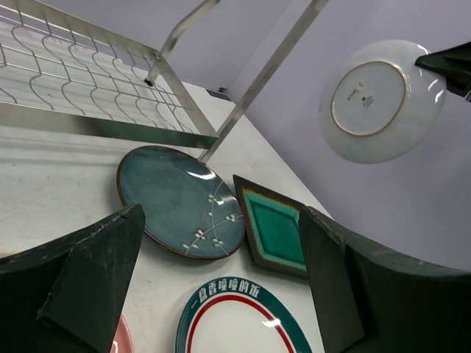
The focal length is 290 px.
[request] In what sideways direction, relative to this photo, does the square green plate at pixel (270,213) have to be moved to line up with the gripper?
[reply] Left
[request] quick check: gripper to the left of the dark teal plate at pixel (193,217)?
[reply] No
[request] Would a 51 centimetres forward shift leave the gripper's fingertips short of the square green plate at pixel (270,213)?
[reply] No
